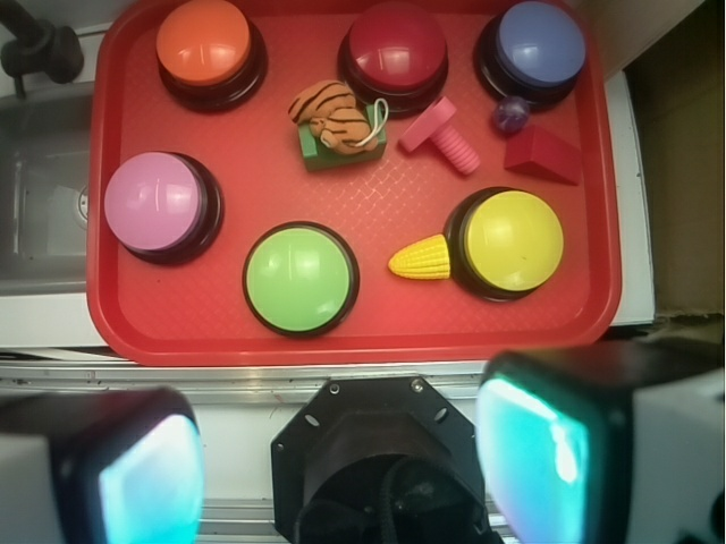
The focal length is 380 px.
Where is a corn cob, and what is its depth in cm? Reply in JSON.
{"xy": [422, 260], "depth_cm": 26.8}
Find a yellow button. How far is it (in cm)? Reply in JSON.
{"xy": [513, 240], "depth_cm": 25.7}
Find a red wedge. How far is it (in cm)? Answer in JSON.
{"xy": [543, 155], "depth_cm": 28.1}
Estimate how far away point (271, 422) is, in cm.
28.7
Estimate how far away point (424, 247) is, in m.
0.27
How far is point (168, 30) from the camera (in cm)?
26.1
